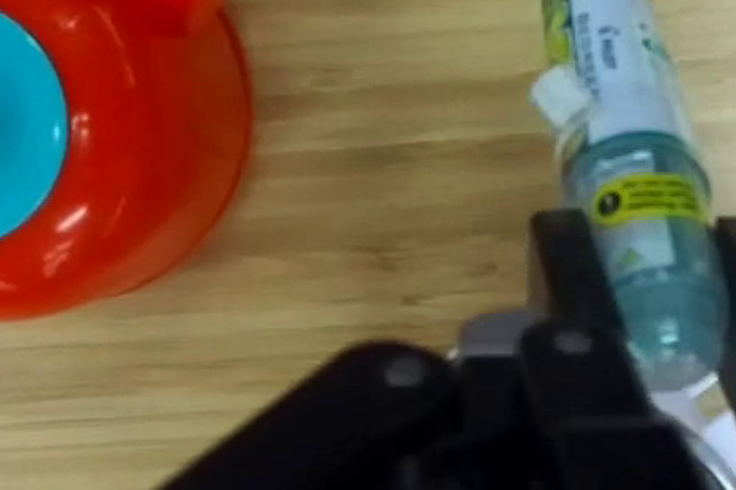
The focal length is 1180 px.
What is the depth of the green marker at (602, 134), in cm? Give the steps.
Actual size ~ 2.0 cm
Edges: (554, 150), (683, 110)
Apparent size = sqrt((683 - 554)**2 + (150 - 110)**2) = 135 px
Depth = focal length * actual size / apparent size = 1180 * 2.0 / 135 = 17.5 cm
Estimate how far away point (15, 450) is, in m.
0.36
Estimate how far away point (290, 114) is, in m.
0.35
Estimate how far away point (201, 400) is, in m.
0.35
